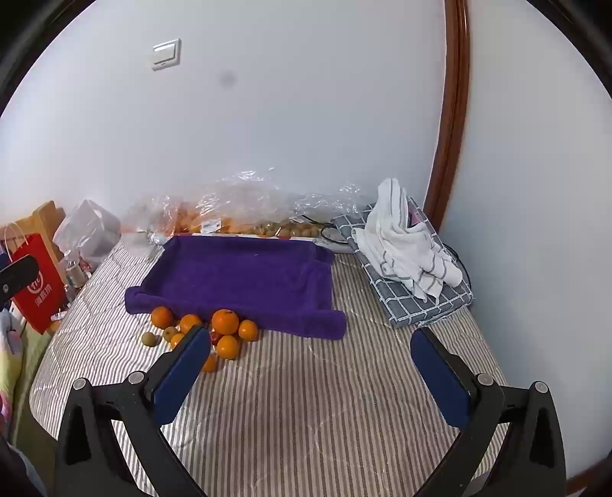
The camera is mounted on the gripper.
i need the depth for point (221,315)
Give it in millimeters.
I'd say 328 mm.

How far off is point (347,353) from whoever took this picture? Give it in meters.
Close to 0.338 m.

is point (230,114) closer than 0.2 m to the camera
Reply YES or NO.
NO

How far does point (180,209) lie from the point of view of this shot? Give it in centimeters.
It's roughly 55.0 cm from the lens.

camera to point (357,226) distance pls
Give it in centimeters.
It's 53.5 cm away.

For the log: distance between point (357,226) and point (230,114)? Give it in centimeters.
Straight line: 42.8 cm.

